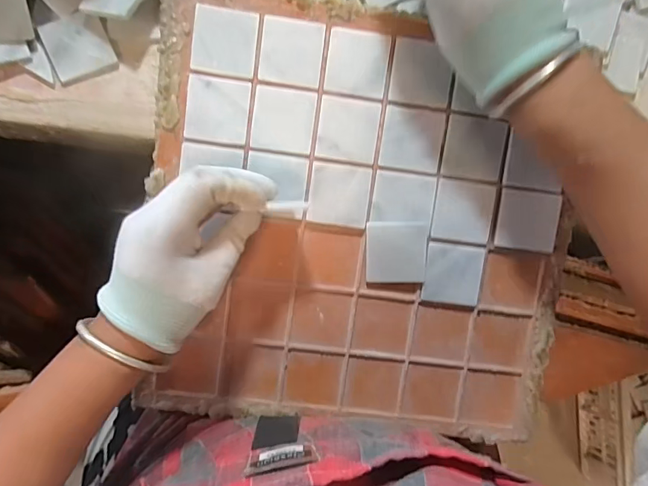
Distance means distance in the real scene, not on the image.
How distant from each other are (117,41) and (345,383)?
13.64 inches

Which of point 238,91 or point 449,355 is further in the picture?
point 449,355

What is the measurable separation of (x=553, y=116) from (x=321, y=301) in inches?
8.33

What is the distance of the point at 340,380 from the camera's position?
384mm

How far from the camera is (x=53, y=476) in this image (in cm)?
26.6

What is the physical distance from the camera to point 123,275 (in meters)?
0.27

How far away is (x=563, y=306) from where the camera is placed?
75.1 cm

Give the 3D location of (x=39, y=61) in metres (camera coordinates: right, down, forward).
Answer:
(-0.234, -0.149, 0.372)

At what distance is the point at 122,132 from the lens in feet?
1.24

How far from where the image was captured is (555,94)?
28.6 cm

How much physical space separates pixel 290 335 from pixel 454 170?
0.19m

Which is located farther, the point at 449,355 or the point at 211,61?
the point at 449,355

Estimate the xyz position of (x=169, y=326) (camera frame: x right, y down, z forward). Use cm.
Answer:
(-9.4, 5.1, 27.4)

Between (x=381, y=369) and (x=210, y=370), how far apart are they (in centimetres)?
14.2

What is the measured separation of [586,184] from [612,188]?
0.048ft

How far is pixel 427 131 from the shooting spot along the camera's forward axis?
0.37 m

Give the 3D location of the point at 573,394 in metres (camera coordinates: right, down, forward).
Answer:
(0.559, 0.341, 1.035)

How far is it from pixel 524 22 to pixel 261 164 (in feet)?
0.66

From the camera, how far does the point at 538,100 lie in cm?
29.0

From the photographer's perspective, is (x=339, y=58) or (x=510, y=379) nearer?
(x=339, y=58)

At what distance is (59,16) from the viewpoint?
0.37 meters
